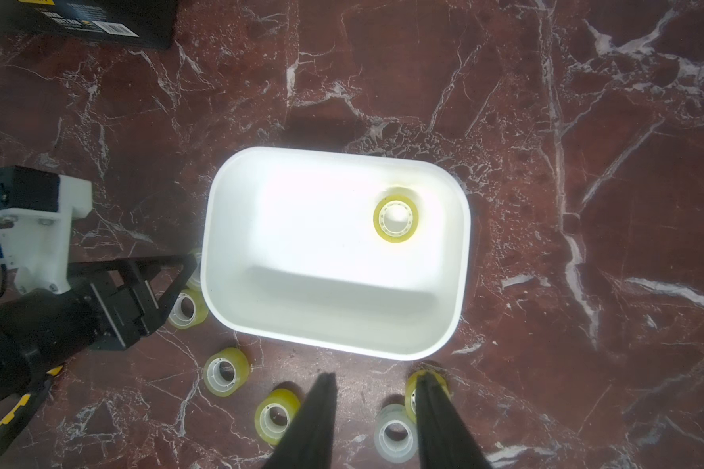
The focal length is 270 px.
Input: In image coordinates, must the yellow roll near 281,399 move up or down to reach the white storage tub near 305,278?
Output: up
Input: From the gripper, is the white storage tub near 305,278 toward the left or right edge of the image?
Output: left
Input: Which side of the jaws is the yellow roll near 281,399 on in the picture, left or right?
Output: left
